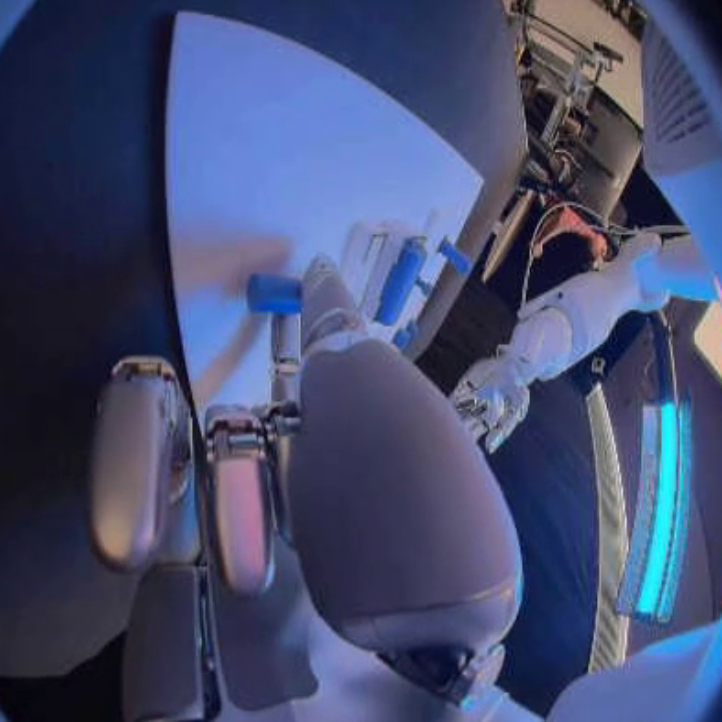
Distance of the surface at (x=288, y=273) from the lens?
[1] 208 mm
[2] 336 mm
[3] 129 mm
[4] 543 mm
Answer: [3] 129 mm
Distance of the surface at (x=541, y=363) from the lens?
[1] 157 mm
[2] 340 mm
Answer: [2] 340 mm
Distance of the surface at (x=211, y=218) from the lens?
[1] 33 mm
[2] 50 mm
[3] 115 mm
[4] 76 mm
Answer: [4] 76 mm
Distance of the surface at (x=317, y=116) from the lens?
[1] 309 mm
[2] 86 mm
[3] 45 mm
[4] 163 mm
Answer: [2] 86 mm
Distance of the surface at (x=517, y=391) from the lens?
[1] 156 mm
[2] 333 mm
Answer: [2] 333 mm
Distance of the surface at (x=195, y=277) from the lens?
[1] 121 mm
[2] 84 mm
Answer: [2] 84 mm
